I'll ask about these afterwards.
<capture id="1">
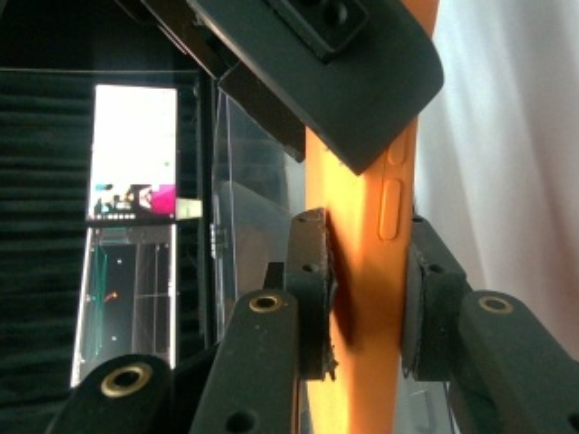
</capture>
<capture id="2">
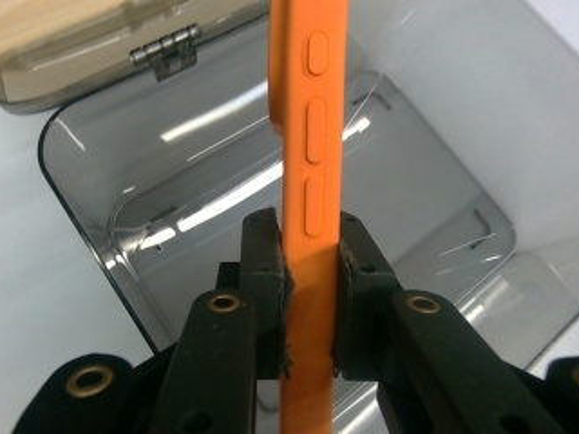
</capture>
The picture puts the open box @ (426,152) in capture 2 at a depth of 28 cm.
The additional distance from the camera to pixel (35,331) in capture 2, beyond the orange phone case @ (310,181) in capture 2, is 12 cm.
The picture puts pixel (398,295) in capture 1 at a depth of 8 cm.
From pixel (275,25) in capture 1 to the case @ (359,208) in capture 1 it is 3 cm.
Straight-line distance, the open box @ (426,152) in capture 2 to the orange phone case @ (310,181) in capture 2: 22 cm.
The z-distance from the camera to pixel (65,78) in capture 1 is 214 cm.
